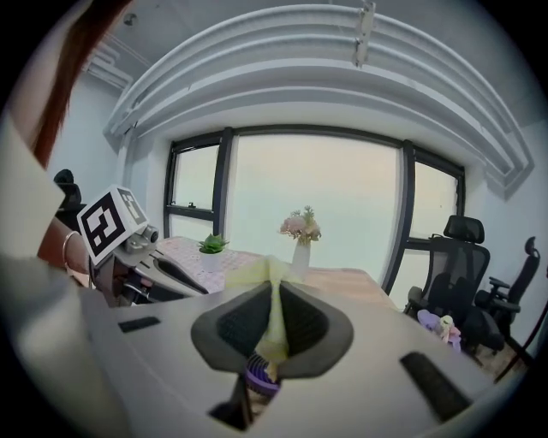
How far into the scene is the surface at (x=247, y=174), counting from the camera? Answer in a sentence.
The camera sees the surface at (x=247, y=174) at a depth of 47.0 inches.

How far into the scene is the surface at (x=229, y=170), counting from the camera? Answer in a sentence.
The camera sees the surface at (x=229, y=170) at a depth of 47.3 inches.

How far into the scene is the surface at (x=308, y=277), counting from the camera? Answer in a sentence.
The camera sees the surface at (x=308, y=277) at a depth of 22.9 inches.

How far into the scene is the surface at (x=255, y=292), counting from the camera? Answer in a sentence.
The camera sees the surface at (x=255, y=292) at a depth of 3.3 inches.

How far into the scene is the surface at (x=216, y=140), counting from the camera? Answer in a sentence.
The camera sees the surface at (x=216, y=140) at a depth of 45.6 inches.

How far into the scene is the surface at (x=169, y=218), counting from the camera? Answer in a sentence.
The camera sees the surface at (x=169, y=218) at a depth of 56.6 inches.

